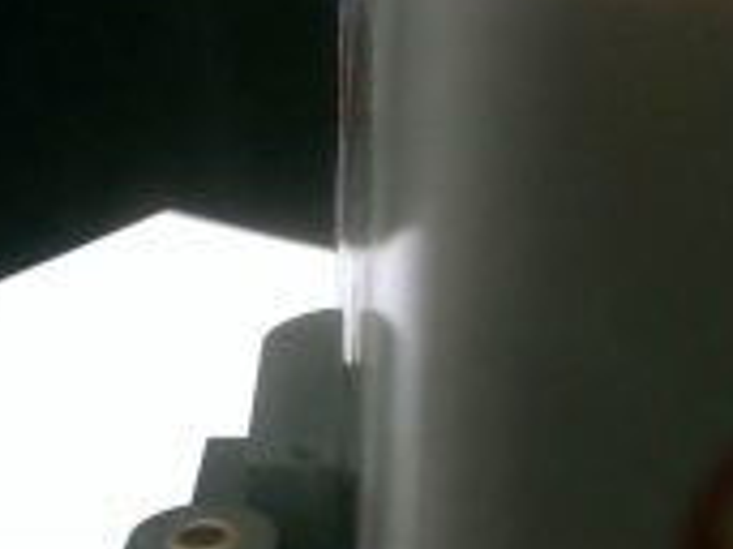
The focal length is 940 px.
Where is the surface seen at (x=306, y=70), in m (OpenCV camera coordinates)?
(-0.106, -0.353, 1.641)

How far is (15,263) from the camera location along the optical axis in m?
1.473

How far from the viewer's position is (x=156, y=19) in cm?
161.8

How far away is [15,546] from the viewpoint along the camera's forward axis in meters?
0.372

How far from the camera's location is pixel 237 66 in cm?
164.4

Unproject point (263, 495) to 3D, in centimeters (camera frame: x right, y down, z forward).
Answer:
(-0.9, 1.9, 8.0)

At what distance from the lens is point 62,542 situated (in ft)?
1.229

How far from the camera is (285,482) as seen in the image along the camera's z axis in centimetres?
8.1

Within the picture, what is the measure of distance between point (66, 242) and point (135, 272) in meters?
0.981

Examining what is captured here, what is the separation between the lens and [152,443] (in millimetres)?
436

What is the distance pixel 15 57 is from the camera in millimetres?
1409

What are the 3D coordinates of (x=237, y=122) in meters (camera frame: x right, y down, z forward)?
(-0.232, -0.272, 1.683)

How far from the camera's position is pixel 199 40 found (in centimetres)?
162.8
